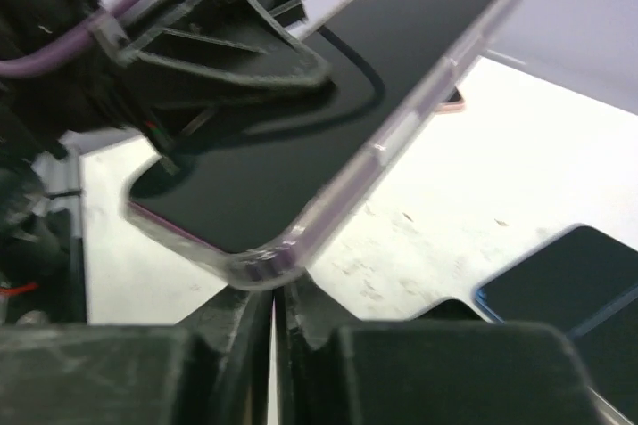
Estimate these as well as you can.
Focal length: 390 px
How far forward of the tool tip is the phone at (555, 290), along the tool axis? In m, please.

0.075 meters

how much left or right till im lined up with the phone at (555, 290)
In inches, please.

Right 9.2 inches

